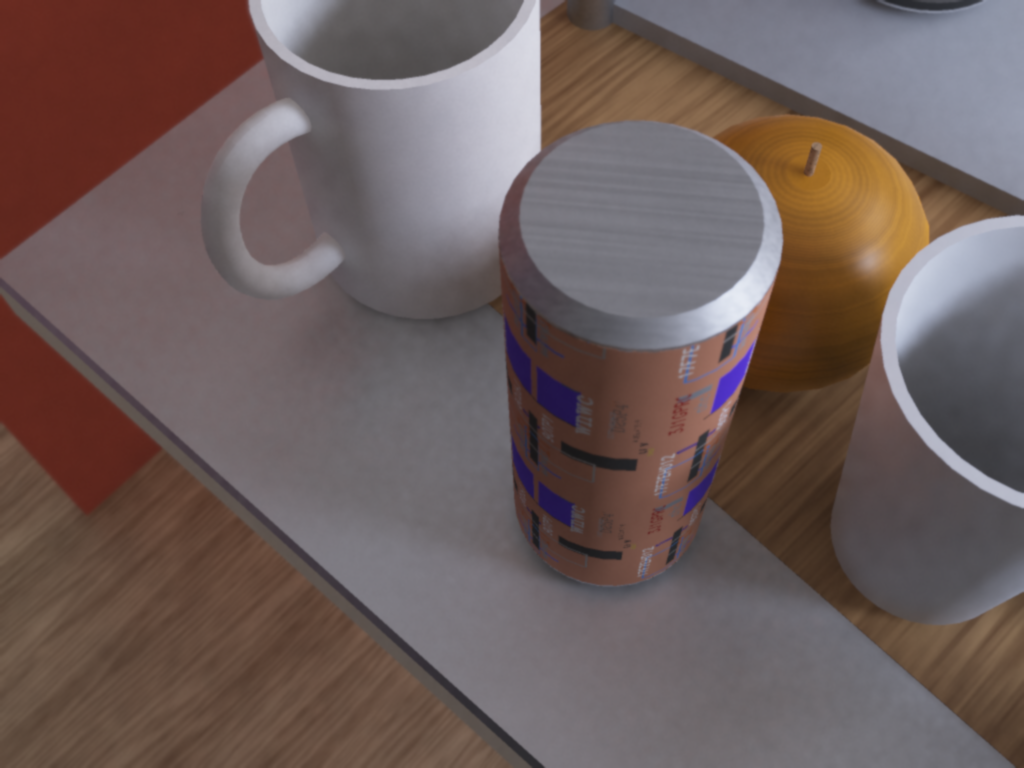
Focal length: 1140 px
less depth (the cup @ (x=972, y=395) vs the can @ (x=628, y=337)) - the can
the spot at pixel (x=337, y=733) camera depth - 102.7 cm
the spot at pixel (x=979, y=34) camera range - 40.1 cm
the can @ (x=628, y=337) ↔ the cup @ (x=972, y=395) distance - 14.2 cm
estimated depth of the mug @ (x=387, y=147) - 28.9 cm
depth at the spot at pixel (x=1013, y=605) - 31.0 cm
